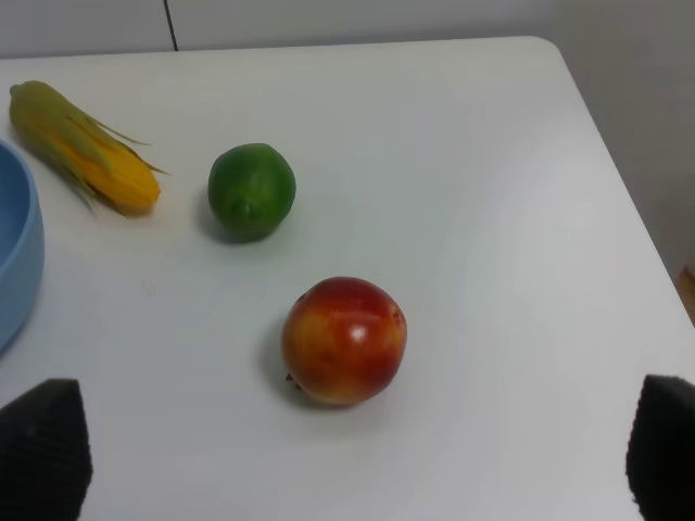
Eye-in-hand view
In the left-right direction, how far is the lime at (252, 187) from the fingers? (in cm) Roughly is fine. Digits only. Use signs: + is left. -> 6
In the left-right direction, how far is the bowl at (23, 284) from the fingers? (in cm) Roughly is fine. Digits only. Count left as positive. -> 19
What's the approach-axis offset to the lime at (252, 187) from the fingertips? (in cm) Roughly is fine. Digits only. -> 36
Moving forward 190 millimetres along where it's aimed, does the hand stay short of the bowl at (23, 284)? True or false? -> True
